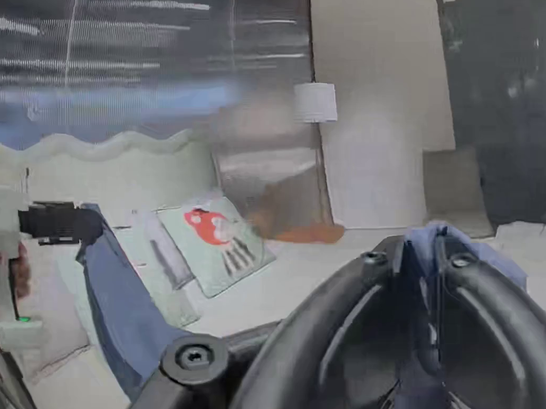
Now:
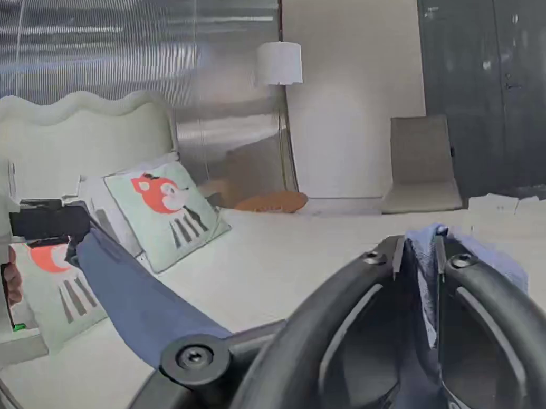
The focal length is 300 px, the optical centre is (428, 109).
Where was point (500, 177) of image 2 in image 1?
[529, 206]
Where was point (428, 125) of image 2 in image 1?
[457, 157]
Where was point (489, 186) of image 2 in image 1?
[518, 214]
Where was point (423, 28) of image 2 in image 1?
[449, 62]
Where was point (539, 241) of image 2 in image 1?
out of view
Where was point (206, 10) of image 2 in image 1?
[242, 49]
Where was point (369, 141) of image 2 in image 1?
[401, 172]
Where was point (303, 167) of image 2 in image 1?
[338, 199]
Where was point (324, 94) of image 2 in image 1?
[357, 128]
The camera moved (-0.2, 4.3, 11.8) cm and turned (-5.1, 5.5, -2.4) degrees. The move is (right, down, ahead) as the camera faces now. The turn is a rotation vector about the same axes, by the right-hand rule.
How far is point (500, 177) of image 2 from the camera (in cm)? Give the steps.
Same point in image 1: (529, 206)
Lens distortion: too large to triangulate
Depth by eye ~ 277.4 cm
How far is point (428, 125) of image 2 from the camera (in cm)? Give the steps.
Same point in image 1: (457, 157)
Lens distortion: small
Without the rotation = (457, 157) rotated by (5.1, -5.5, 2.4) degrees = (427, 130)
Shift in y = 130 - 125 = 5 px, too small to triangulate
Depth by eye ~ 189.3 cm
